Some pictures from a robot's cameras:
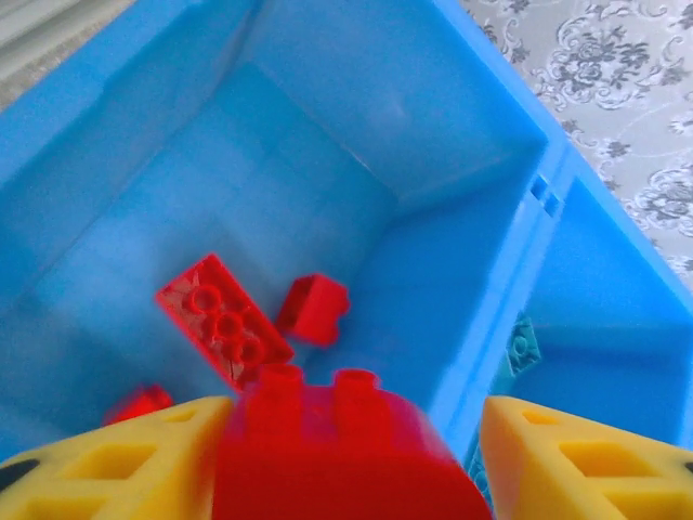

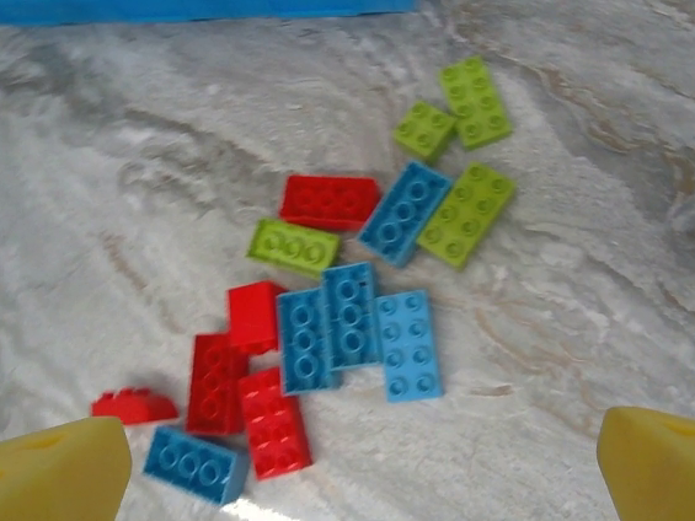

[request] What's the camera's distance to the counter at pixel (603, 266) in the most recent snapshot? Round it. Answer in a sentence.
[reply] The camera sees the counter at pixel (603, 266) in the most recent snapshot at a depth of 28 centimetres.
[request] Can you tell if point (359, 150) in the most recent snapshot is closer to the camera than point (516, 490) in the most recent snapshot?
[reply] no
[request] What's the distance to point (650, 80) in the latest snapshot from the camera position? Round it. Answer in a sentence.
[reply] Point (650, 80) in the latest snapshot lies at roughly 30 centimetres from the camera.
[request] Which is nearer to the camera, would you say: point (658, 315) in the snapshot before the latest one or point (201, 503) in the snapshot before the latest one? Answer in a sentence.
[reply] Between point (658, 315) in the snapshot before the latest one and point (201, 503) in the snapshot before the latest one, the one that comes first in depth is point (201, 503) in the snapshot before the latest one.
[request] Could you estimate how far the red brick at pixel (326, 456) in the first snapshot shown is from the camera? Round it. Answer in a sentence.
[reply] The z-distance from the camera to the red brick at pixel (326, 456) in the first snapshot shown is 6 centimetres.
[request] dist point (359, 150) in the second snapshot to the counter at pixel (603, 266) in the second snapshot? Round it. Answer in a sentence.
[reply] The 3D distance between point (359, 150) in the second snapshot and the counter at pixel (603, 266) in the second snapshot comes to 18 centimetres.
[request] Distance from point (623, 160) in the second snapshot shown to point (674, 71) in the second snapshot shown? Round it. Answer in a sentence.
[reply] The direct distance between point (674, 71) in the second snapshot shown and point (623, 160) in the second snapshot shown works out to 7 centimetres.
